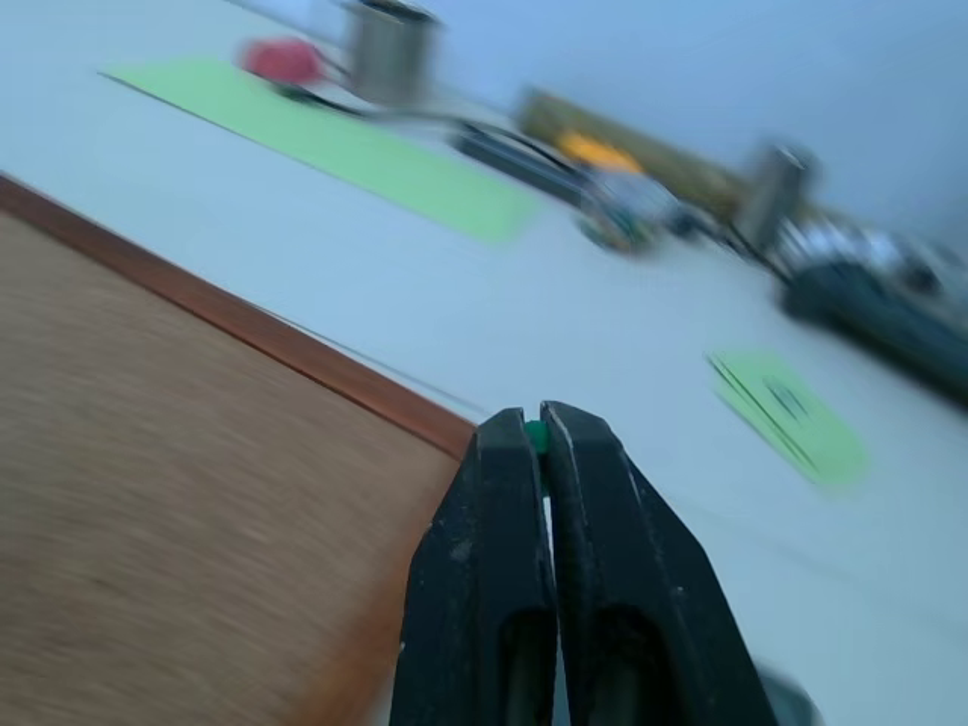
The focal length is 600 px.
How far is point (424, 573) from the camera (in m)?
0.065
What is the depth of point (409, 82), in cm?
51.6
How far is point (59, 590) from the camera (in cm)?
14.0
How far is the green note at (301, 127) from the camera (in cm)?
43.4
